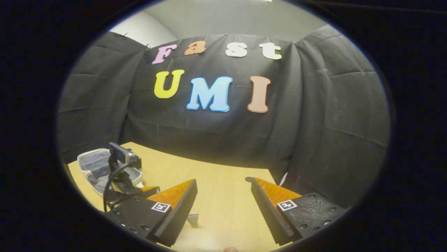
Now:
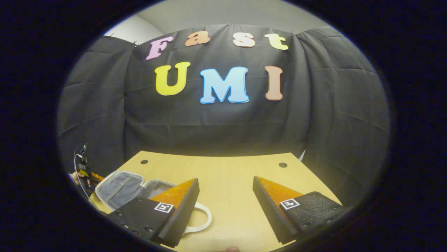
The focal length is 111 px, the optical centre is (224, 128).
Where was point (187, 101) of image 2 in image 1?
[176, 105]
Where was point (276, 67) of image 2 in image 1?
[263, 78]
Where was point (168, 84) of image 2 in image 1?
[164, 88]
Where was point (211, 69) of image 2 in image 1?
[200, 77]
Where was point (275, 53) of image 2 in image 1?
[266, 62]
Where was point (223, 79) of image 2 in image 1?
[209, 88]
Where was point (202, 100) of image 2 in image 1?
[188, 106]
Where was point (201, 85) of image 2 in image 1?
[190, 92]
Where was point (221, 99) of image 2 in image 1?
[204, 107]
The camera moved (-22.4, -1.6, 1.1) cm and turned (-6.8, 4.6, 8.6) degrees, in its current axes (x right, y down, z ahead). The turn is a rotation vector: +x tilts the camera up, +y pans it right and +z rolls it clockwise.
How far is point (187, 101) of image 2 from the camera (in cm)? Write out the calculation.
In image 1: (176, 105)
Lens distortion: too large to triangulate
Depth: about 75.9 cm
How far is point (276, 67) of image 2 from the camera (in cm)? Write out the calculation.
In image 1: (263, 78)
Lens distortion: too large to triangulate
Depth: about 67.2 cm
